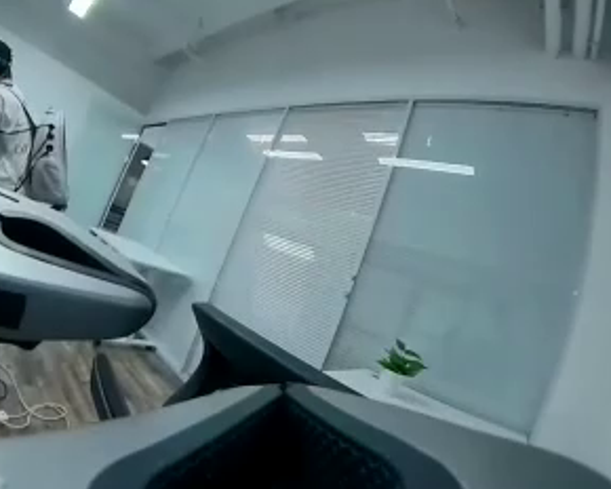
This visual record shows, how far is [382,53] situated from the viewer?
225.9 centimetres

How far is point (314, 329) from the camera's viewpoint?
1892mm

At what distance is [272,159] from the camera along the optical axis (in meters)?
2.579

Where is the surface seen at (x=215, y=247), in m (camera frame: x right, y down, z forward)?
(-0.758, 0.028, 2.636)

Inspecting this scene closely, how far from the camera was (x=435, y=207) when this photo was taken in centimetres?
172.7

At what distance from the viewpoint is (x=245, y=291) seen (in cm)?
229.4

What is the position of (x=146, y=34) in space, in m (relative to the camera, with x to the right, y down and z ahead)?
(-2.222, -2.962, 3.694)

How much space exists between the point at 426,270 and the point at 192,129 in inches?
123.92

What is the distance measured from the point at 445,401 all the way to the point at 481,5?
2.658 metres

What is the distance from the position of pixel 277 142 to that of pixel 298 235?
36.55 inches

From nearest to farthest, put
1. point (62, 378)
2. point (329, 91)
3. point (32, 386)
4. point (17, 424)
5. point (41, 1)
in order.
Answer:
point (17, 424) → point (32, 386) → point (62, 378) → point (329, 91) → point (41, 1)

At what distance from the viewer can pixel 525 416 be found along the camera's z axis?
119.4 cm

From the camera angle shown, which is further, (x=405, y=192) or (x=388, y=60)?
(x=388, y=60)

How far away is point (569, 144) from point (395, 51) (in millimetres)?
1441

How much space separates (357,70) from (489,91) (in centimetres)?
107.3

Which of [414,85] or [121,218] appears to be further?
[121,218]

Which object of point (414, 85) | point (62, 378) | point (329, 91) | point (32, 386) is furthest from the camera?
point (329, 91)

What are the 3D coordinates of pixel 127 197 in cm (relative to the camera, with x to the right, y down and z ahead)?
(-246.2, -65.3, 402.0)

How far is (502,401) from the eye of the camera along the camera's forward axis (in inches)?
50.11

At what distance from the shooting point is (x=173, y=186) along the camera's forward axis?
335.0cm

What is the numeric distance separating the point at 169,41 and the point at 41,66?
1821mm

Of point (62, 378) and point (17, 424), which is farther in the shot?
point (62, 378)

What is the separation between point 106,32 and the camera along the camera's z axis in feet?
11.955
